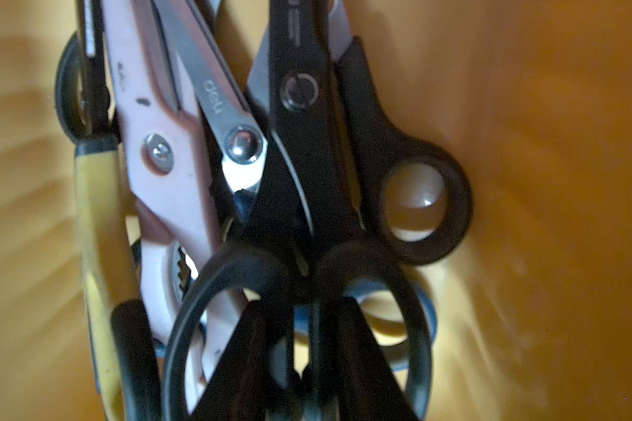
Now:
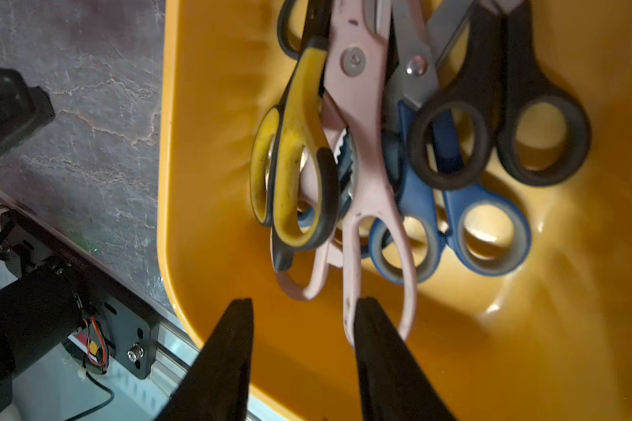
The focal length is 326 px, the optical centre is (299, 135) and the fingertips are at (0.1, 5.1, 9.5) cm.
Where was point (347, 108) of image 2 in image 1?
[168, 216]
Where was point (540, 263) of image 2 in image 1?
[452, 338]
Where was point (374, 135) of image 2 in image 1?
[210, 248]
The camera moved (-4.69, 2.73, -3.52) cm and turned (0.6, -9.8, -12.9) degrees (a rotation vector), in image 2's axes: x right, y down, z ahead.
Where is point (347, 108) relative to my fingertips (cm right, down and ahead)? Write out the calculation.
In image 1: (168, 216)
Lens distortion: small
Corrected for the turn = (168, 216) rotated by (-0.6, 9.8, 12.9) degrees = (214, 191)
Shift in x = 214 − 347 = -133 px
Pixels from centre = 214 − 299 = -85 px
Depth = (focal length × move right − pixels from centre × move ahead) / shift = (326 × (-4.69) − (-85) × (-3.52)) / (-133) = (-1528.94 − 299.2) / (-133) = -1828.14 / (-133) = 13.7 cm
Right of the camera = (x − centre x) × depth / focal length = (347 − 299) × 13.7 / 326 = 2.0 cm
Down from the camera = (y − centre y) × depth / focal length = (108 − 135) × 13.7 / 326 = -1.1 cm
Offset = (right, down, depth) − fingertips = (2.0, -1.1, 13.7) − (0.1, 5.1, 9.5) = (1.9, -6.2, 4.2) cm
If I closed now, would that point be between the fingertips? no
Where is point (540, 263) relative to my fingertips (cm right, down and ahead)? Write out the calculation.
In image 1: (452, 338)
Lens distortion: small
Corrected for the turn = (452, 338) rotated by (-0.6, 9.8, 12.9) degrees = (471, 400)
Shift in y = 400 − 263 = 137 px
Pixels from centre = 400 − 135 = 265 px
Depth = (focal length × move down − pixels from centre × move ahead) / shift = (326 × 2.73 − 265 × (-3.52)) / 137 = (889.98 − (-932.8)) / 137 = 1822.78 / 137 = 13.3 cm
Right of the camera ≈ 9.9 cm
Down from the camera ≈ 4.9 cm
Offset = (right, down, depth) − fingertips = (9.9, 4.9, 13.3) − (0.1, 5.1, 9.5) = (9.8, -0.2, 3.8) cm
If I closed now, would that point be between the fingertips? no
